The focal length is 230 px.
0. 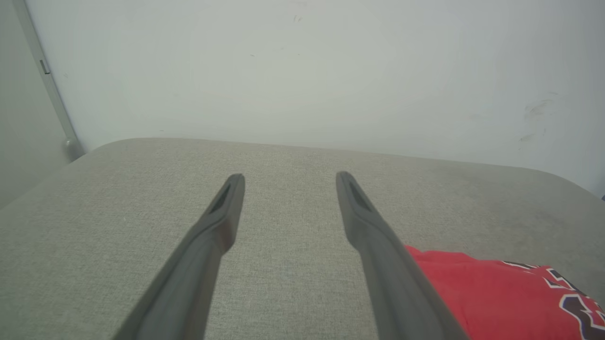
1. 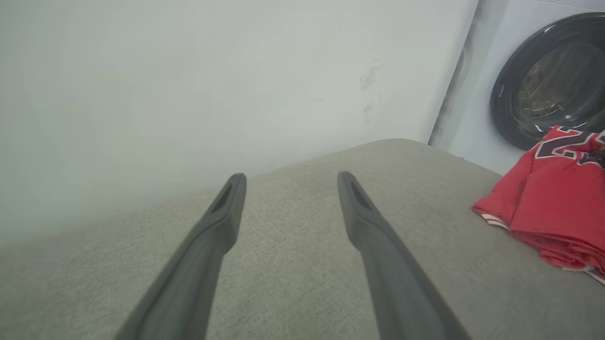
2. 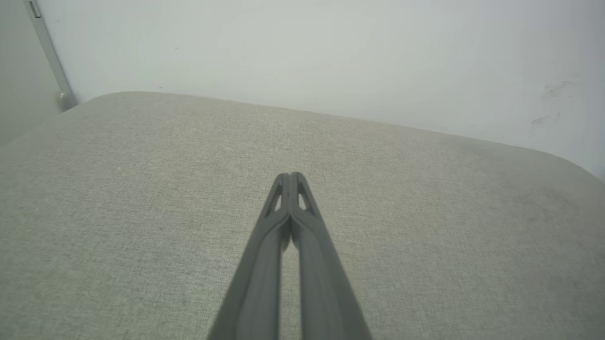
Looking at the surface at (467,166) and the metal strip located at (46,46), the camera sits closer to the surface at (467,166).
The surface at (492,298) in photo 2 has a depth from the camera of 207 millimetres.
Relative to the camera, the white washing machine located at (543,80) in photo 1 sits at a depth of 841 millimetres.
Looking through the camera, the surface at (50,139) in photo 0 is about 636 millimetres away.
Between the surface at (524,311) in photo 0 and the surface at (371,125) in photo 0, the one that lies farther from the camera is the surface at (371,125) in photo 0.
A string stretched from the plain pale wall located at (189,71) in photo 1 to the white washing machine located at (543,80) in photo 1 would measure 1215 millimetres.
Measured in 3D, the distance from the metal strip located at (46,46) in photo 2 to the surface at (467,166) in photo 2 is 1032 millimetres.
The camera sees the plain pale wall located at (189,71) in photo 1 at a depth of 410 millimetres.
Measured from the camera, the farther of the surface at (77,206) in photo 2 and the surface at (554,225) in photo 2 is the surface at (554,225) in photo 2.
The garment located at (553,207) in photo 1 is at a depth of 257 millimetres.
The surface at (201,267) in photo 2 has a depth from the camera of 192 millimetres.
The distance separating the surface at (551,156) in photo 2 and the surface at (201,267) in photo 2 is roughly 746 millimetres.
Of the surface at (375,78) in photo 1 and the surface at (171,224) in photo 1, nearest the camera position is the surface at (171,224) in photo 1.
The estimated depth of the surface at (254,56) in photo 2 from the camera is 596 millimetres.
